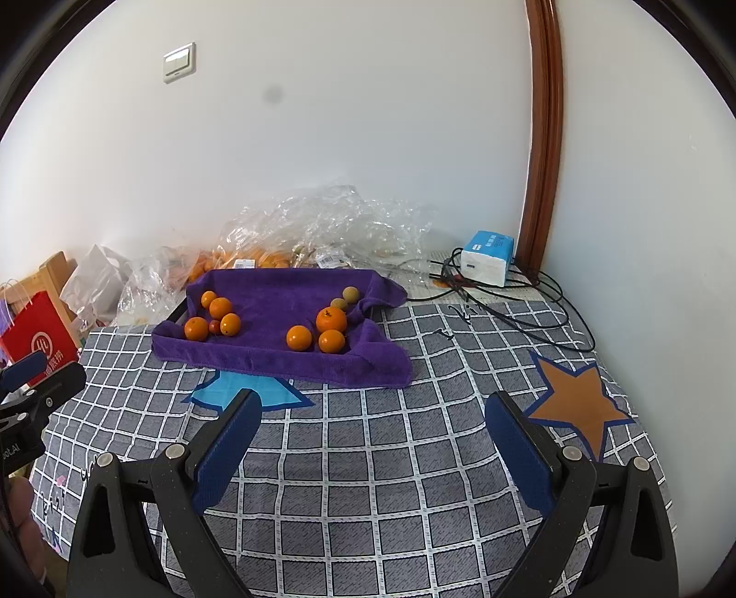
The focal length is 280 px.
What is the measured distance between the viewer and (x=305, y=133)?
0.474 meters

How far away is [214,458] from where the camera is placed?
6.7 cm

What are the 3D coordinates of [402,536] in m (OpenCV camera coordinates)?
(0.025, 0.185, 0.182)

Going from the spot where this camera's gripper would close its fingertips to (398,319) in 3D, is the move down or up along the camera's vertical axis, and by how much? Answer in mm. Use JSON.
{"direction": "up", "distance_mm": 27}

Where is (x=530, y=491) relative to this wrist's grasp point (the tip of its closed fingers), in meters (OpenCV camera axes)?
(0.047, 0.018, -0.065)

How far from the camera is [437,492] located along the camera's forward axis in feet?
0.691

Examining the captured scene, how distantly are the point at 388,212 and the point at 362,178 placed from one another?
0.390ft

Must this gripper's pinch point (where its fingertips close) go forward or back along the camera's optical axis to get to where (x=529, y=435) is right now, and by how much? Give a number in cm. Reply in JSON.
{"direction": "back", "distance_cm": 5.5}

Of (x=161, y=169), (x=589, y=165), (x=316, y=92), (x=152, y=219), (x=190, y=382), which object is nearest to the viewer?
(x=190, y=382)

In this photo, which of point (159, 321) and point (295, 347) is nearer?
point (295, 347)

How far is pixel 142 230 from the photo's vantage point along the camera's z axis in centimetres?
54.4

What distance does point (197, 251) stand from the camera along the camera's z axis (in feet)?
1.706

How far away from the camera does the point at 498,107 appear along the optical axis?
44.3cm

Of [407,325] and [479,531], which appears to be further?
[407,325]

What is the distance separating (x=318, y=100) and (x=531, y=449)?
0.608m

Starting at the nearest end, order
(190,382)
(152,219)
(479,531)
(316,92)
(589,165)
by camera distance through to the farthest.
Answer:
(479,531)
(190,382)
(589,165)
(316,92)
(152,219)

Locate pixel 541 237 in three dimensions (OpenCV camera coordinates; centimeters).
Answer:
(39.2, -17.7, 56.2)

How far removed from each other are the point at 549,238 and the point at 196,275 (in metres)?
0.779

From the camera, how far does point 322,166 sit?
20.38 inches

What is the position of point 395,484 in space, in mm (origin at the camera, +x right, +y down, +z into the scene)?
(20, 154, 223)

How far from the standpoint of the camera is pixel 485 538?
0.168m

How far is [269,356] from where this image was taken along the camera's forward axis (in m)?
0.314

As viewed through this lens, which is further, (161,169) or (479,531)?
(161,169)

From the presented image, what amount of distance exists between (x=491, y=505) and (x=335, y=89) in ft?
2.204

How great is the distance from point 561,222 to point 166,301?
81.7cm

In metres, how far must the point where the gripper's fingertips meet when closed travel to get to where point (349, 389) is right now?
0.196

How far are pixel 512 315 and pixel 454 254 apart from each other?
0.227m
